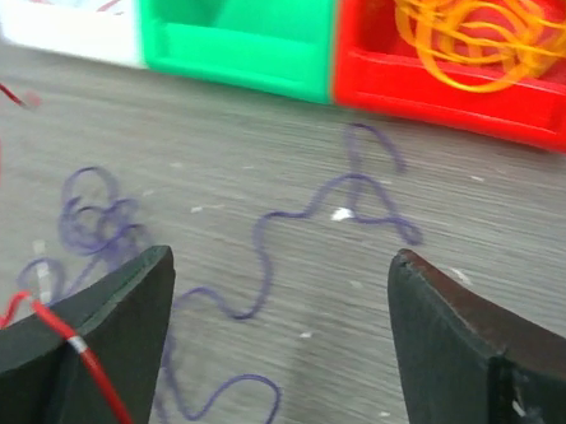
Question: Suppose the photo fades out column by column, beginning on the right. Is the white bin at (59, 14) gone before the middle of the picture?
Answer: no

Question: Which vertical line of a 3x3 composition grid lies closer to the white bin at (59, 14): right or left?
Answer: left

